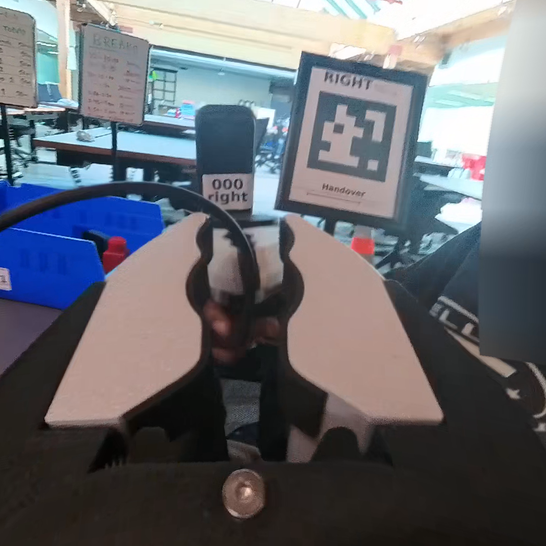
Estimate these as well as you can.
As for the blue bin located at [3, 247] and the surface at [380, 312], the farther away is the blue bin located at [3, 247].
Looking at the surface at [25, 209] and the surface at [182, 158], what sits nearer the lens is the surface at [25, 209].
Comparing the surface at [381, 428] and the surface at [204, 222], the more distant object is the surface at [204, 222].
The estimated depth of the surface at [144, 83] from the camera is 136 centimeters.
